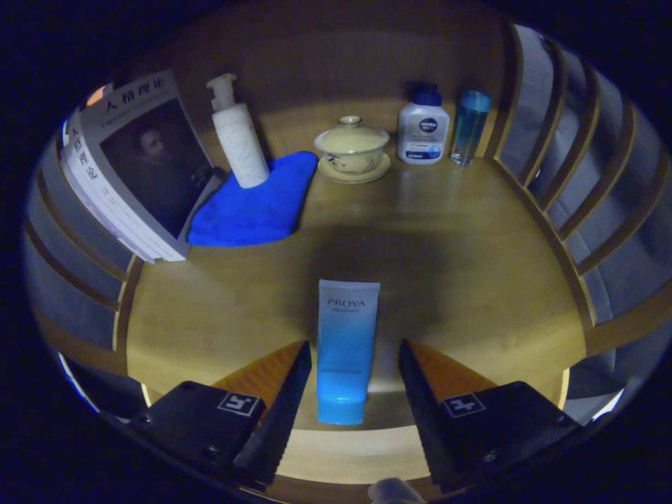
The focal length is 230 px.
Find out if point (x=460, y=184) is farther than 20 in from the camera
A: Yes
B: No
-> B
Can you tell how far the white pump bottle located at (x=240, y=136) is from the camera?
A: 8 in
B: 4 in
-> A
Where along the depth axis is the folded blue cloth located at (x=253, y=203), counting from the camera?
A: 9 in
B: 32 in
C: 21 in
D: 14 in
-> A
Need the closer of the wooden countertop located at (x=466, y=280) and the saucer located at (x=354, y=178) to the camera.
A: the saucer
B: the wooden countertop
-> B
